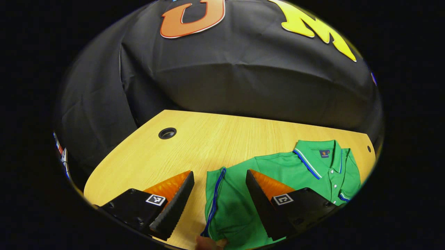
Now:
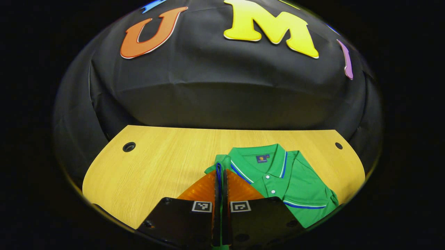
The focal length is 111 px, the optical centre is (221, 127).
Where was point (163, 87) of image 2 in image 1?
[218, 68]
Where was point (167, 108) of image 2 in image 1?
[220, 92]
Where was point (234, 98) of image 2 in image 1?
[297, 88]
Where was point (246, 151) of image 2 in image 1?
[312, 145]
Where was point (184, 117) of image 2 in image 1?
[239, 104]
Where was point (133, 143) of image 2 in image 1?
[173, 130]
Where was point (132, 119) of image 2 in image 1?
[171, 104]
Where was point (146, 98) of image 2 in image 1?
[194, 80]
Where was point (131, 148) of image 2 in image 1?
[171, 135]
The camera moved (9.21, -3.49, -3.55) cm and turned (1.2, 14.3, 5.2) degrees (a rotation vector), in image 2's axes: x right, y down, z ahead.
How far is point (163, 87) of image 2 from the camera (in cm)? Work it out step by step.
Match in image 1: (218, 68)
Lens distortion: too large to triangulate
Depth ≈ 30.0 cm
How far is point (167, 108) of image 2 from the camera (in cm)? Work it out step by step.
Match in image 1: (220, 92)
Lens distortion: too large to triangulate
Depth ≈ 34.6 cm
